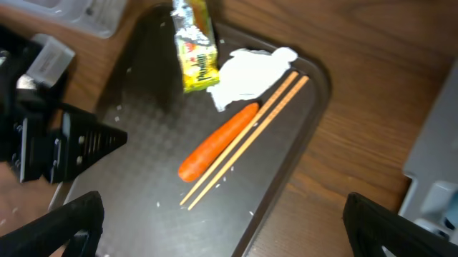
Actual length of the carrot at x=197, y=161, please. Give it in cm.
14.0
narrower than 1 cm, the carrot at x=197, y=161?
No
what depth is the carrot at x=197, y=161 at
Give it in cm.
30.5
